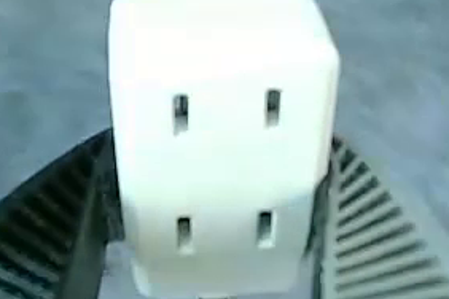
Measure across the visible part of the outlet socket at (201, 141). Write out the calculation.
Physical size ≈ 3.4 cm
Edge pixels: (115, 146), (331, 135)
Apparent size = √((331 - 115)² + (146 - 135)²) = 216 px
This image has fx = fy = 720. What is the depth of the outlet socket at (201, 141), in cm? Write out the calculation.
Depth = focal length × physical size / apparent size = 720 × 3.4 / 216 = 11.3 cm
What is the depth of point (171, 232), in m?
0.124
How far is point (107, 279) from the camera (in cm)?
24.7
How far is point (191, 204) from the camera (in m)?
0.120
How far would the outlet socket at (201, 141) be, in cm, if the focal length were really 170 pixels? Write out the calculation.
Depth = focal length × physical size / apparent size = 170 × 3.4 / 216 = 2.7 cm
